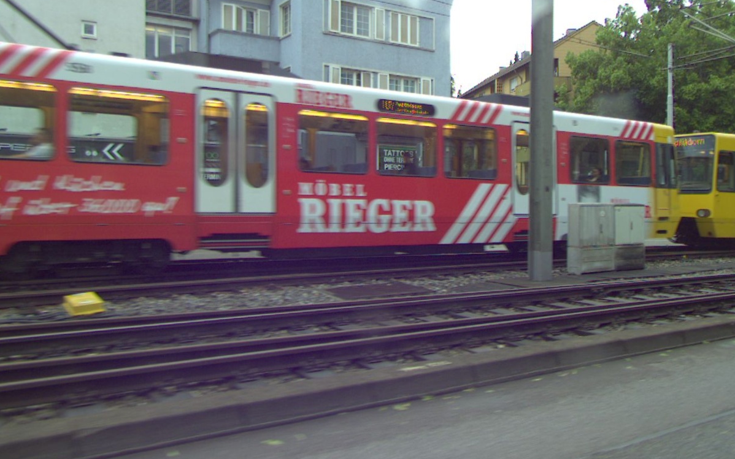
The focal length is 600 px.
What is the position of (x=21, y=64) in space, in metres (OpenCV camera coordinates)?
(-5.02, -2.30, 8.34)

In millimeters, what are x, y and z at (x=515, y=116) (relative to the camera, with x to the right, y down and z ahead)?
(3340, -2465, 13848)

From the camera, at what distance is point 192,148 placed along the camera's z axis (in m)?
12.2

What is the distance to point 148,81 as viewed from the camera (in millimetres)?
9345

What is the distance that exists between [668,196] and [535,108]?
300 inches

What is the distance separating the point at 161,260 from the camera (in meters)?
10.1

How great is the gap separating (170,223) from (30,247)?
6.74ft

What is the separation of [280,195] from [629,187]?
32.7 ft

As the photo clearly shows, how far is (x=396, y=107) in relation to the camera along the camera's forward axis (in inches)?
472

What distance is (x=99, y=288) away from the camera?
815cm

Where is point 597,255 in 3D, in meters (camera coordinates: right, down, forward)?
(4.80, 0.51, 13.05)

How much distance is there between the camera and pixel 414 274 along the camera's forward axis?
37.0ft

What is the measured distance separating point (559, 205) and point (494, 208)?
209cm

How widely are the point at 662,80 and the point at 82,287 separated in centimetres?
4201

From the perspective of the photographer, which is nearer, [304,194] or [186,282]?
[186,282]

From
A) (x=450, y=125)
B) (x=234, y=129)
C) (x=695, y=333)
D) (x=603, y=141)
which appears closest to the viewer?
(x=695, y=333)

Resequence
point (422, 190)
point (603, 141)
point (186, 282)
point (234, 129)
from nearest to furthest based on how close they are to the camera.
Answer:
point (186, 282)
point (234, 129)
point (422, 190)
point (603, 141)

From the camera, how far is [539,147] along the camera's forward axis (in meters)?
11.3

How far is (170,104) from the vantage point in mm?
11746

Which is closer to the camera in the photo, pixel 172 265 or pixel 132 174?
pixel 132 174

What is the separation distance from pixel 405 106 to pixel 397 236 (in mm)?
2542

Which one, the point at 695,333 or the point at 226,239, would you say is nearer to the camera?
the point at 695,333

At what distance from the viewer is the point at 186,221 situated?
9.78 metres
